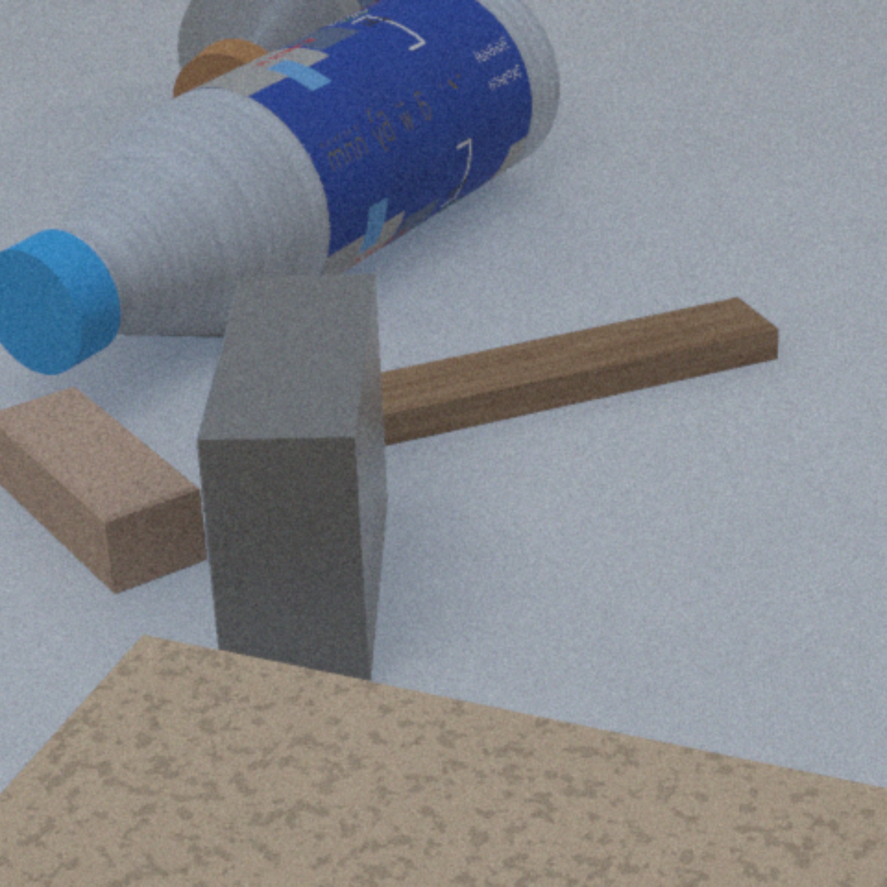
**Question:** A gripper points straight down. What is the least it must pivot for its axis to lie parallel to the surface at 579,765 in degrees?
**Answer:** 90°

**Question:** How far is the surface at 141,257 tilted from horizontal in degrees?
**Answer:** 64°

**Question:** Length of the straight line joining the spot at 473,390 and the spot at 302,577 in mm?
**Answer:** 106 millimeters

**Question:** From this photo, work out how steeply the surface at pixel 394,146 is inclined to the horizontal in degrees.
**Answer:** 72°

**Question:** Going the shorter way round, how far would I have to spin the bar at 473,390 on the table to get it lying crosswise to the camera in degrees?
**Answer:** 22°

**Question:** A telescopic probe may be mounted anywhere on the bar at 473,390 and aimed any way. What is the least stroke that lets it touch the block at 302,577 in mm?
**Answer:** 14 millimeters

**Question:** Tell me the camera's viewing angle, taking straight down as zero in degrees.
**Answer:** 61°

